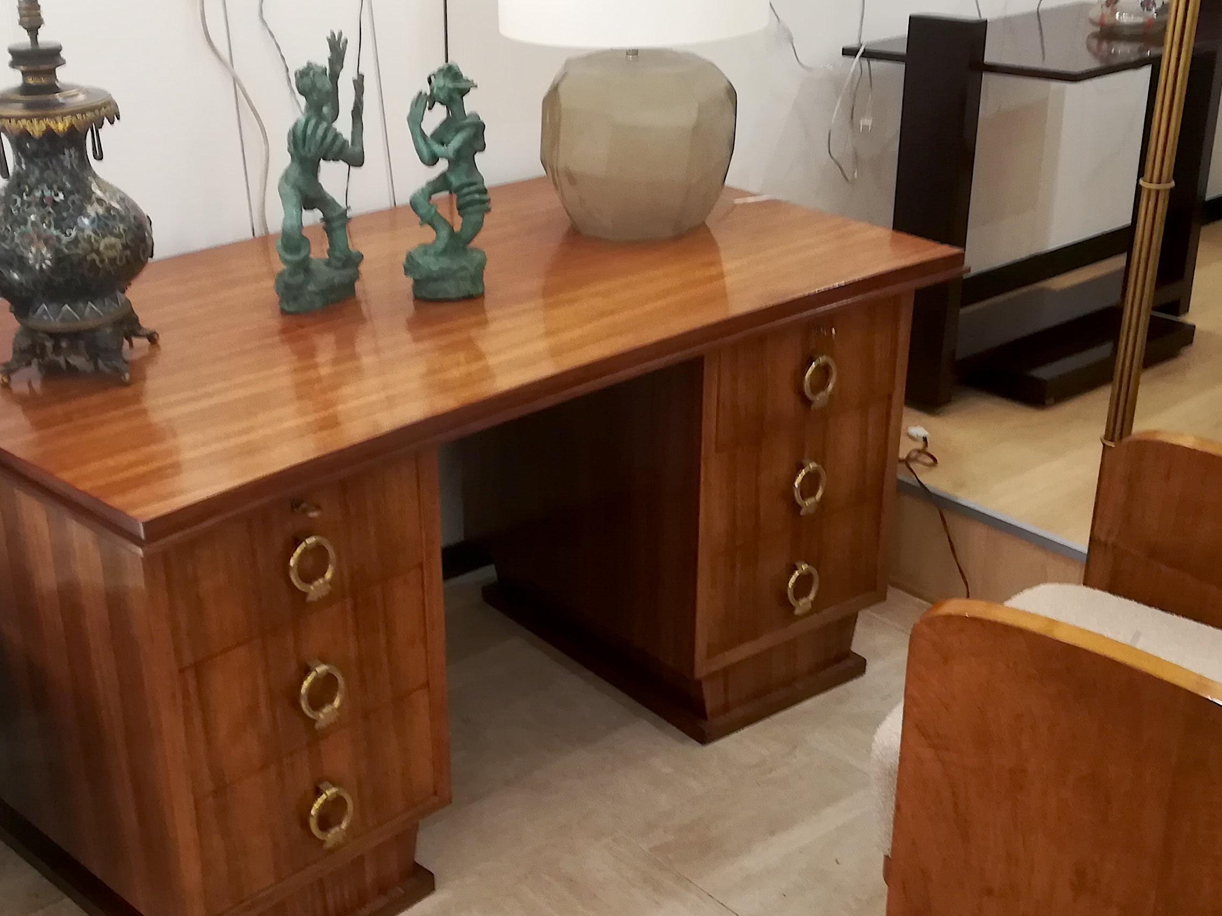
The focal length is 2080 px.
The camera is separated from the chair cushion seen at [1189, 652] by 2.11 m.
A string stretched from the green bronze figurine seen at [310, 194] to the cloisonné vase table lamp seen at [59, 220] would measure 0.30 m.
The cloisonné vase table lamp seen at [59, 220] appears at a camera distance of 2.15 m.
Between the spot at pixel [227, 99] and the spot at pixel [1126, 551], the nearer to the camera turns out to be the spot at pixel [1126, 551].
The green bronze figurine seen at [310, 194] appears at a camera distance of 2.33 m.
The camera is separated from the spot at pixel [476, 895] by 2.45 m.
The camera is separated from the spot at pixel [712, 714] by 2.74 m.
